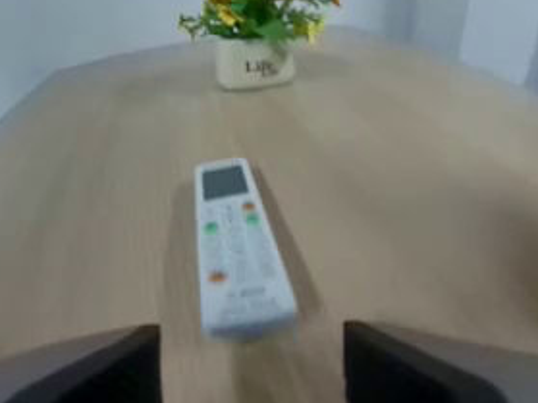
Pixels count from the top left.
the white remote control breadth:
5 cm.
the white remote control depth value:
18 cm.
